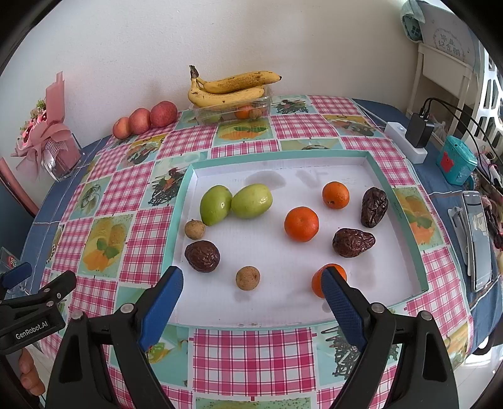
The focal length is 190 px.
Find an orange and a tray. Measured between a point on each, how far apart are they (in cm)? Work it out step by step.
Orange: pixel (301, 220), depth ≈ 19.9 cm
Tray: pixel (388, 273), depth ≈ 18.0 cm
Offset across the image ≈ 12.8 cm
Depth offset = 19.9 - 18.0 = 1.9 cm
Total distance = sqrt(offset across the image^2 + depth offset^2) = sqrt(12.8^2 + 1.9^2) = 12.9 cm
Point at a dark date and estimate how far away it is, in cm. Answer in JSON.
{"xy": [374, 202], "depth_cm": 20.6}
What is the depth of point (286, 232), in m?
0.212
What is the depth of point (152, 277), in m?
0.216
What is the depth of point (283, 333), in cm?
16.6
